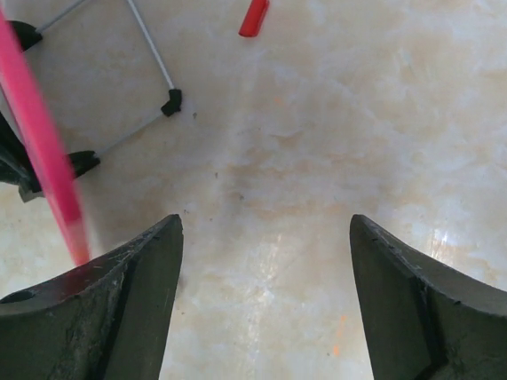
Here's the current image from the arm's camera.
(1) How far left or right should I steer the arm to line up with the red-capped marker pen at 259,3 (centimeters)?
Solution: left by 1.0
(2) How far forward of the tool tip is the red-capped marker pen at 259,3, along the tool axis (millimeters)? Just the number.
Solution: 230
